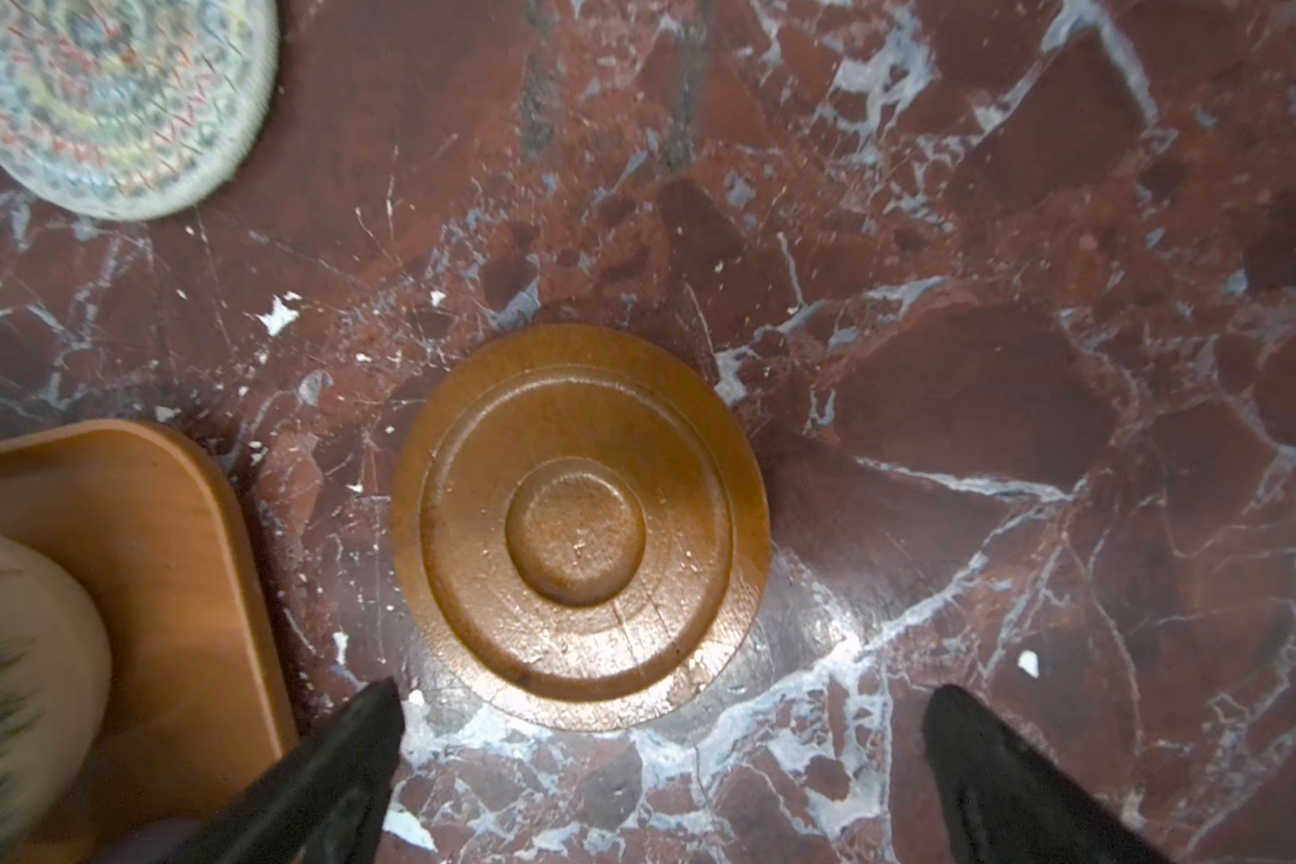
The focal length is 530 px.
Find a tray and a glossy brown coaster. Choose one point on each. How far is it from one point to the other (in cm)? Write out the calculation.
Tray: pixel (169, 503), depth ~ 16.7 cm
Glossy brown coaster: pixel (578, 530), depth ~ 15.8 cm
Difference across the image ~ 13.1 cm
Depth difference = 16.7 - 15.8 = 0.9 cm
Straight-line distance = sqrt(difference across the image**2 + depth difference**2) = sqrt(13.1**2 + 0.9**2) = 13.1 cm
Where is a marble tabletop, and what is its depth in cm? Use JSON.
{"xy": [1062, 259], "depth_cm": 14.2}
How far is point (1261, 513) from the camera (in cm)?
14.2
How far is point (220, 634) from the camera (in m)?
0.17
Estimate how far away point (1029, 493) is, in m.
0.15
